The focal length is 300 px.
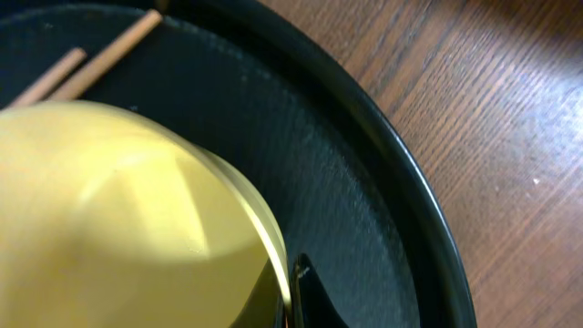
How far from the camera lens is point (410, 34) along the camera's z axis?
4.56 inches

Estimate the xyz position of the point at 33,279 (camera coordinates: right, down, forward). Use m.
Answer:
(-0.103, 0.046, 0.117)

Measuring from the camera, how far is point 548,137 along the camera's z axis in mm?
112

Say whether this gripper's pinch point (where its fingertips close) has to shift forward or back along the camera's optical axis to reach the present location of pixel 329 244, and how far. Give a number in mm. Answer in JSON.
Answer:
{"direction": "forward", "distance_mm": 35}

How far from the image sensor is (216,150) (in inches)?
5.24

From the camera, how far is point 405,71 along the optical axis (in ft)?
0.388

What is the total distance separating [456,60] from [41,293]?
18.9 cm

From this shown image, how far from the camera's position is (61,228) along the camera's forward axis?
12.3 centimetres

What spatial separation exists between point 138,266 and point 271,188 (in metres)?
0.070

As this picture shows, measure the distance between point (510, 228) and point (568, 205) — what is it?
0.022 metres

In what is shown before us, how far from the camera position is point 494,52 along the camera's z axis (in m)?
0.111

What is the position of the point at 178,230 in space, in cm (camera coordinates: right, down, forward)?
(-5.0, 3.0, 13.1)

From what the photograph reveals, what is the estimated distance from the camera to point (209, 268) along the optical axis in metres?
0.130

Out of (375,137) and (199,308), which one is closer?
(375,137)

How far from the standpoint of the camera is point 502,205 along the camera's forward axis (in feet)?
0.390

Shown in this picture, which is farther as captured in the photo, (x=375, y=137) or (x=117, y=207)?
(x=117, y=207)

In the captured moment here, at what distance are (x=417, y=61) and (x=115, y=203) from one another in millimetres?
141

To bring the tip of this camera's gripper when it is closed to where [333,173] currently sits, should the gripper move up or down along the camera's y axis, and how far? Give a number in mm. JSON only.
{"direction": "up", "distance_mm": 30}

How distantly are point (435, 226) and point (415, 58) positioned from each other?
65 millimetres

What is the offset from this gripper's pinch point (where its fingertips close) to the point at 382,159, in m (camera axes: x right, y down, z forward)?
(0.034, -0.035, 0.013)

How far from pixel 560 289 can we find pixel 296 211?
112 mm

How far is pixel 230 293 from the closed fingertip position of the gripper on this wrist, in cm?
4.6

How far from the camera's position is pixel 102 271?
12.9 cm

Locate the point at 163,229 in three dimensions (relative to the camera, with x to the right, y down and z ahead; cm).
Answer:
(-5.7, 2.9, 13.2)
